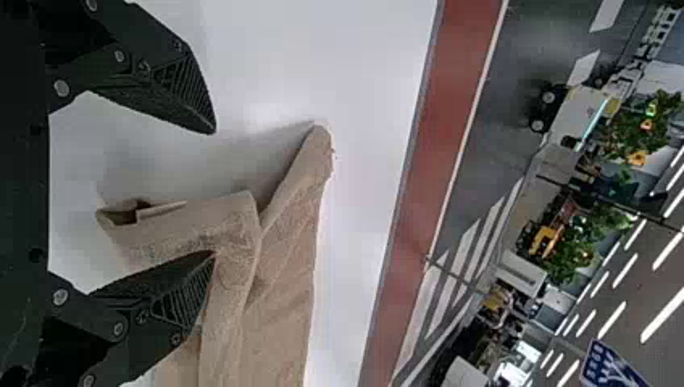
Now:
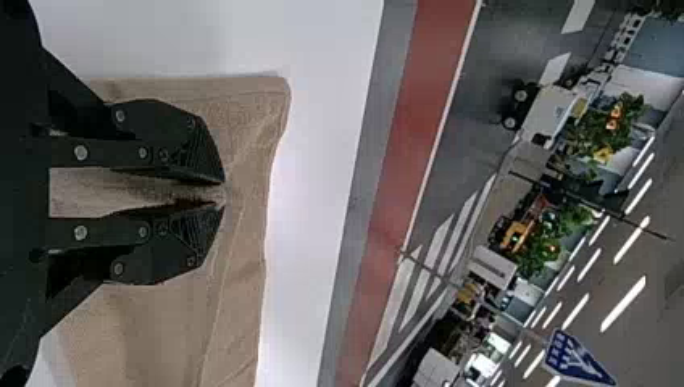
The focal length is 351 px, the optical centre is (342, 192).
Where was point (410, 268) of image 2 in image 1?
[436, 275]
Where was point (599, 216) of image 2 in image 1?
[634, 220]
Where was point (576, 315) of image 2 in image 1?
[612, 324]
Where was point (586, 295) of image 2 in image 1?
[622, 303]
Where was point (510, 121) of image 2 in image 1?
[538, 124]
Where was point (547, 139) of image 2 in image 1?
[577, 141]
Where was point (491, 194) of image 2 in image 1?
[518, 199]
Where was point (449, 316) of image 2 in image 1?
[475, 324]
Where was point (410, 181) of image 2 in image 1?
[436, 187]
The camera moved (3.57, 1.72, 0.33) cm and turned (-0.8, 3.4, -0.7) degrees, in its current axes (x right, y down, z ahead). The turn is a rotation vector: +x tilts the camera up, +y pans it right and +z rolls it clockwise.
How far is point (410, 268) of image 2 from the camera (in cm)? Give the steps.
Match in image 1: (436, 275)
Lens distortion: small
With the camera's turn undone = (436, 275) rotated by (0.8, -3.4, 0.7) degrees = (413, 270)
Parallax in x = 413 - 410 = 3 px, too small to triangulate
Estimated depth ≈ 445.8 cm
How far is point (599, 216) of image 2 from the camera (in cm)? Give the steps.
Match in image 1: (634, 220)
Lens distortion: small
With the camera's turn undone = (634, 220) rotated by (0.8, -3.4, 0.7) degrees = (600, 217)
Parallax in x = 600 - 599 = 1 px, too small to triangulate
Estimated depth ≈ 1176.2 cm
